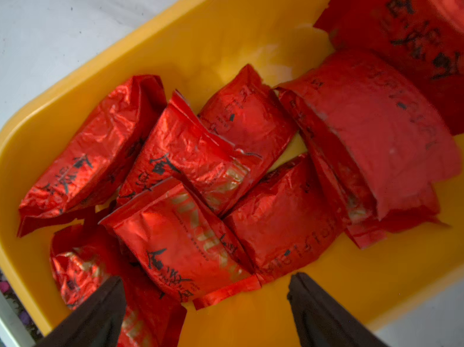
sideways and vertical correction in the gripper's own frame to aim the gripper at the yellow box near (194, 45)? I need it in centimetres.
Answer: 0.7 centimetres to the left, then 9.7 centimetres up
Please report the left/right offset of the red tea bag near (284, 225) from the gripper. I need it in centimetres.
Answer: 5.0 centimetres to the right
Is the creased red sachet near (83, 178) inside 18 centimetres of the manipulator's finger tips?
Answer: Yes
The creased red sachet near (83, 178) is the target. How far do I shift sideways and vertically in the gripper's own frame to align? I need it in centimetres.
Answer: 5.7 centimetres to the left, then 4.5 centimetres up
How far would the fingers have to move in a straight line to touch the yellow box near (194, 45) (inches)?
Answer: ~4.4 inches
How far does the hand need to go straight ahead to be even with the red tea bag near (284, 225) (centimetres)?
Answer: ~3.8 centimetres
